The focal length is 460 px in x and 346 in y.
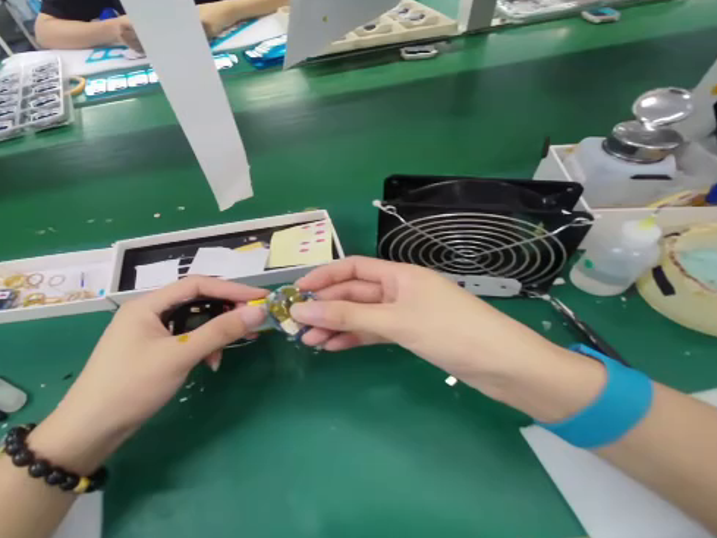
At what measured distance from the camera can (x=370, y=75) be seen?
2.269ft

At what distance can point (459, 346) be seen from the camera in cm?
25.8

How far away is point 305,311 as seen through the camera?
0.28 meters

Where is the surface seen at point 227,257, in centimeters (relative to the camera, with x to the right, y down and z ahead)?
(-12.0, -1.3, 40.8)

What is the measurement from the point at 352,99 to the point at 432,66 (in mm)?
142

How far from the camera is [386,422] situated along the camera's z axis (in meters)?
0.34

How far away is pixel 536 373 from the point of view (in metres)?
0.26

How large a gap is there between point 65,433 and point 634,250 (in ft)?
1.21

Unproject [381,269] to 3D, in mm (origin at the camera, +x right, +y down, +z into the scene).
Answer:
(12, -1, 303)

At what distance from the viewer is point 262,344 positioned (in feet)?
1.21

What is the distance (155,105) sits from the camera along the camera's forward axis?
2.071ft

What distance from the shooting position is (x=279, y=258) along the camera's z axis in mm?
408

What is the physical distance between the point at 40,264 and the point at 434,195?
37.7cm

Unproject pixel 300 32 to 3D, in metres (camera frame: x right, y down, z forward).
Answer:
(-0.051, -0.296, 0.390)

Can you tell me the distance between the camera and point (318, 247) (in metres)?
0.40

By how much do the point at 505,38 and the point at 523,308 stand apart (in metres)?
0.63
